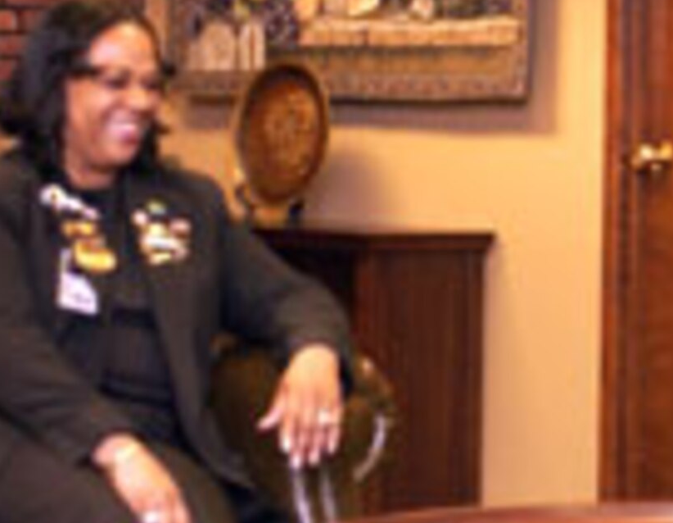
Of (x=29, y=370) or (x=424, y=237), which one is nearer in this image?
(x=29, y=370)

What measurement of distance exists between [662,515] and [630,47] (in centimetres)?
283

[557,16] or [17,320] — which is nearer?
[17,320]

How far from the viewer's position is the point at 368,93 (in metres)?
6.45

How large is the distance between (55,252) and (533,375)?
2501 millimetres

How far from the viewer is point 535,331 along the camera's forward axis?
6.13 metres

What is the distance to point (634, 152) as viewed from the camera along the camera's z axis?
5912 millimetres

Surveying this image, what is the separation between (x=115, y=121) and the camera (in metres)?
3.86

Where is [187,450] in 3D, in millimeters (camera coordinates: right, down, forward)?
(-210, 266, 3829)

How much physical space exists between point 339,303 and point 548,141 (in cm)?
60

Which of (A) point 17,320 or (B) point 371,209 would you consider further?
(B) point 371,209

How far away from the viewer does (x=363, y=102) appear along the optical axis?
651 centimetres

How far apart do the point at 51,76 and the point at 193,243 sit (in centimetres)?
32

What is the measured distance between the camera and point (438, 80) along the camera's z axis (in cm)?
628

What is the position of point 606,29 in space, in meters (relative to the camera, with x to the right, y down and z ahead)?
(0.60, -0.51, 5.93)

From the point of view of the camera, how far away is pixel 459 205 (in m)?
6.30

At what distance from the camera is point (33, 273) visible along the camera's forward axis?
3.78m

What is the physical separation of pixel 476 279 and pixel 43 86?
8.09ft

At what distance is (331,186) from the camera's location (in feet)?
21.8

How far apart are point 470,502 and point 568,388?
14.8 inches

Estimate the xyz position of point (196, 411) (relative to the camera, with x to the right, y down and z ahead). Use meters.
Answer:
(-0.20, 0.21, 3.80)
